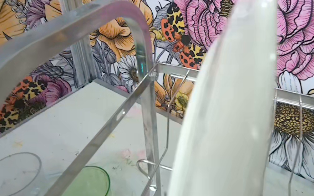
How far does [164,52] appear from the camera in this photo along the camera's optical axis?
0.618 m

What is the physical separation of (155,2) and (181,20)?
0.076 m

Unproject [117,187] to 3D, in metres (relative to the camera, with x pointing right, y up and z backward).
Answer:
(-0.071, -0.168, -0.541)

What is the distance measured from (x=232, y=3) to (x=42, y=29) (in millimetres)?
382

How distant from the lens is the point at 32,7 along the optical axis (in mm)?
672

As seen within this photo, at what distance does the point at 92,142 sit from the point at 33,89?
63.8 centimetres

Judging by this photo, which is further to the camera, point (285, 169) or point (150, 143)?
point (285, 169)

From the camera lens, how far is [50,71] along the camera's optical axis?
77.9cm

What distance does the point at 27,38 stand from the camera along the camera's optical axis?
0.442ft

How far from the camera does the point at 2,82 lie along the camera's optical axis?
0.406ft

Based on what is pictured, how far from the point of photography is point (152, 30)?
1.991 ft

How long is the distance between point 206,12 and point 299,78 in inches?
8.98

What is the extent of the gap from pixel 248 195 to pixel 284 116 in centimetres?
47.0

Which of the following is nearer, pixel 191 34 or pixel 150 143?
pixel 150 143

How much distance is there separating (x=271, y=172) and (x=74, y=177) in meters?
0.488

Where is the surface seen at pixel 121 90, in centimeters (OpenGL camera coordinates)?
(-10.0, 2.6, -80.3)

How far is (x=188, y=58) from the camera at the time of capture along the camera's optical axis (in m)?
0.576

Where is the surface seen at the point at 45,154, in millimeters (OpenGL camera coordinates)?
(-234, -113, -621)

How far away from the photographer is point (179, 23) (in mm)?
543

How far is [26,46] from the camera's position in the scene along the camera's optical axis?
13.0 centimetres
